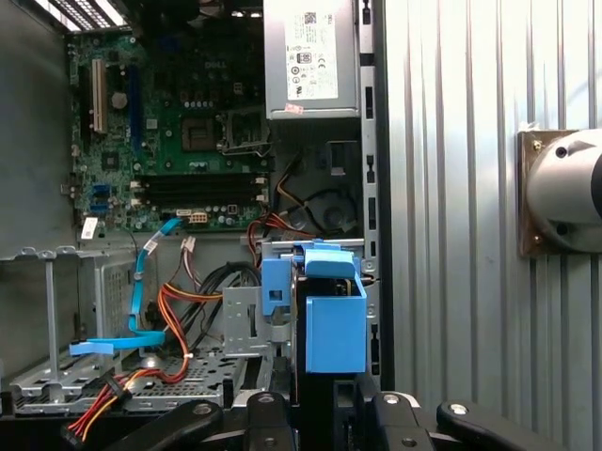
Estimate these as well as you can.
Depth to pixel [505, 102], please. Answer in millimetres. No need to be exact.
I'd estimate 476 millimeters.

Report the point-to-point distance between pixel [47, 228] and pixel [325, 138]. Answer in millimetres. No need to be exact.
Estimated: 323 millimeters.

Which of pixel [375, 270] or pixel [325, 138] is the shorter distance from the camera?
Pixel [375, 270], by the look of it.

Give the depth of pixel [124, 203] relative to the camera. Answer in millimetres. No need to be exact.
455 millimeters or so.

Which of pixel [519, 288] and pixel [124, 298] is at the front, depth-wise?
Pixel [124, 298], I think.

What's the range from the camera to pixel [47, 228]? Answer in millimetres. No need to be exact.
Around 410 millimeters.

